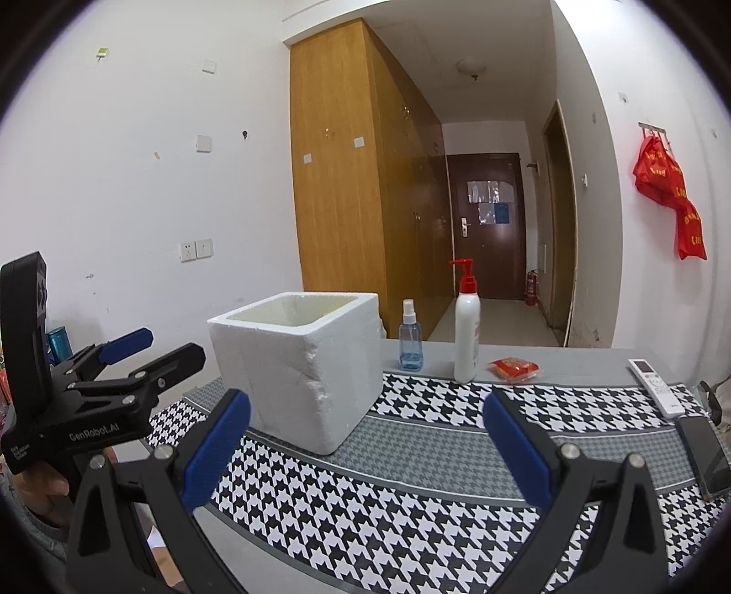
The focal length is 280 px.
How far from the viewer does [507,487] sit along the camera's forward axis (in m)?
0.219

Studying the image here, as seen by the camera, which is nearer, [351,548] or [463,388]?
[351,548]

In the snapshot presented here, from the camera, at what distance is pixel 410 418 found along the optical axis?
0.367m

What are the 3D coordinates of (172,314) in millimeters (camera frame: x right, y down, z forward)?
(-833, 15, 1002)

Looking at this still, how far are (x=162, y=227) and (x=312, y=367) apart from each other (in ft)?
3.635

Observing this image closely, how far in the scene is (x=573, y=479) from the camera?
1.94 inches

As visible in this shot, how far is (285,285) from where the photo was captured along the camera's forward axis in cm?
166.7

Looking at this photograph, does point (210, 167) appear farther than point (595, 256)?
No

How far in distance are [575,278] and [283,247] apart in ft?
6.713

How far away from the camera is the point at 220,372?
1.136 ft

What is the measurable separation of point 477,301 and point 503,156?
146.73 inches

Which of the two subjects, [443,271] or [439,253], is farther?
[443,271]

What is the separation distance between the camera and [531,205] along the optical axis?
3.058m

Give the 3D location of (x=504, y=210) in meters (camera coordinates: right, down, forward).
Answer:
(1.848, -1.346, 3.253)

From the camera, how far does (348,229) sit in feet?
5.163

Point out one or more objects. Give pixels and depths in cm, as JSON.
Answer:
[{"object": "white pump bottle", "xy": [466, 341], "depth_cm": 41.5}, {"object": "worktop", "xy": [439, 453], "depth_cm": 29.2}, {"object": "small red packet", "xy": [513, 368], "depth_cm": 41.3}]

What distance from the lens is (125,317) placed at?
0.793 m

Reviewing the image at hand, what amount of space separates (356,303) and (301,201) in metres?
1.516
